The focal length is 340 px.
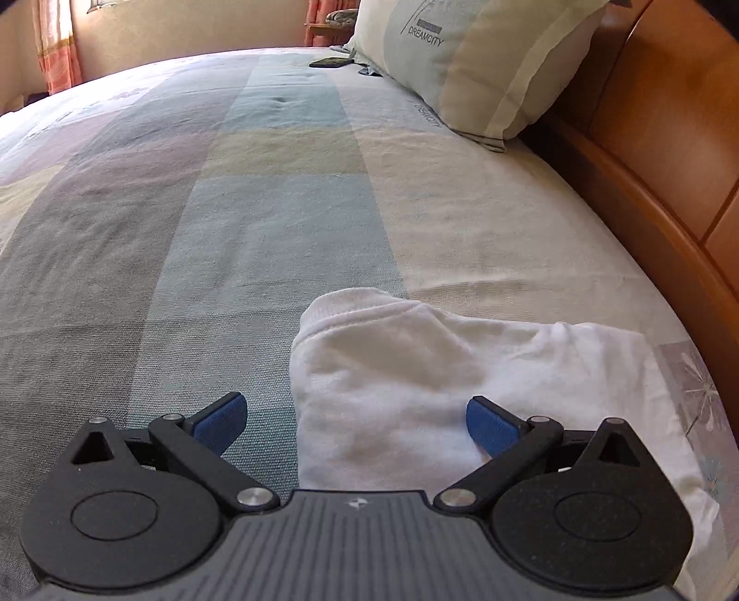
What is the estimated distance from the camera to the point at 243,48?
155.3 centimetres

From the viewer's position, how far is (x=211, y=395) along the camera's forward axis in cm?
16.7

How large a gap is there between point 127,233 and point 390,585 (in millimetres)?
303

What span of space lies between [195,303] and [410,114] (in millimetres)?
440

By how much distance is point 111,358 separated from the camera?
0.169m

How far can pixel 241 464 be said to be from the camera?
0.147 m

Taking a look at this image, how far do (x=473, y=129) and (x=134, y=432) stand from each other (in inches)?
20.23

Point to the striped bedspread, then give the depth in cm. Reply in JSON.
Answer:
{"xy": [194, 222], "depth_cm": 25.2}

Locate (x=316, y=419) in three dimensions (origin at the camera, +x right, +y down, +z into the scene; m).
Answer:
(-0.016, 0.040, 0.133)

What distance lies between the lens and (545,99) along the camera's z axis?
0.364 meters

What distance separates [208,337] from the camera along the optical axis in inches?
7.43

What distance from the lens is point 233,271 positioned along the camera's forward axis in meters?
0.224

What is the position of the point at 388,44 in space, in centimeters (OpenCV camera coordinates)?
(5.9, -52.8, 50.8)

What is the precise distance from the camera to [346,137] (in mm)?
374

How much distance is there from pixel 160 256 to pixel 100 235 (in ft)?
0.271

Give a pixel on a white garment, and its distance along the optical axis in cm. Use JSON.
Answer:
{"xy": [416, 379], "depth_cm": 15.1}

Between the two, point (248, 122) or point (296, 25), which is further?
point (296, 25)

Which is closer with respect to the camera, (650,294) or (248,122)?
(650,294)

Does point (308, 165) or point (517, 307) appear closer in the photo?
point (517, 307)
